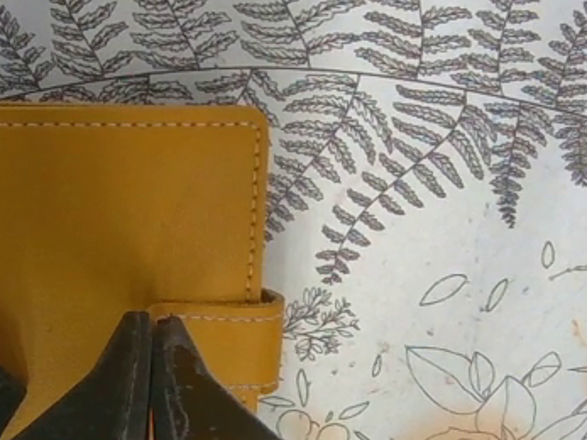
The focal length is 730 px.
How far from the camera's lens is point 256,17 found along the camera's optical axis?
0.164 meters

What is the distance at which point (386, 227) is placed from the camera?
0.179 metres

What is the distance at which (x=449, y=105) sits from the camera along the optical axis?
177 mm

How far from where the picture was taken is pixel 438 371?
0.623ft

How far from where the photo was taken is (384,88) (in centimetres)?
17.3

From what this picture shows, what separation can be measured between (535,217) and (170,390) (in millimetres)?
116

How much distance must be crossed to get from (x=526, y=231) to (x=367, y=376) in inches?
2.02

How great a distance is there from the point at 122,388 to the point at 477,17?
120 mm

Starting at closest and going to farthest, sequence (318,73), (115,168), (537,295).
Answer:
(115,168) < (318,73) < (537,295)

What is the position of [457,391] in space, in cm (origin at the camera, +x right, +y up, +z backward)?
(4.0, -4.3, -19.2)

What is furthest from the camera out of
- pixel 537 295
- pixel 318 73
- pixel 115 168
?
pixel 537 295

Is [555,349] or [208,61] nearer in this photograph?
[208,61]

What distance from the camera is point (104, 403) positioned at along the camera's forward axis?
0.092m

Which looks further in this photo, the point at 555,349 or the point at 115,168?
the point at 555,349

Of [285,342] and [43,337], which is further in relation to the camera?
[285,342]

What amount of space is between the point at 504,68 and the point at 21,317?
12.1 centimetres

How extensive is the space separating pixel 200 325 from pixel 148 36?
0.064 m

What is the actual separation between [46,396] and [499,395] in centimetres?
11.3

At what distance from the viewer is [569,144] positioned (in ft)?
0.604

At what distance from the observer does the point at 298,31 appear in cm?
16.6

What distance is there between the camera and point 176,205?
15.0cm

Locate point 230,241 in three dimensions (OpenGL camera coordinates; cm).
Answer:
(-1.4, -0.4, -15.4)

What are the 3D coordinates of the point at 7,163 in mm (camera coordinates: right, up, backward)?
(-58, 12, -142)
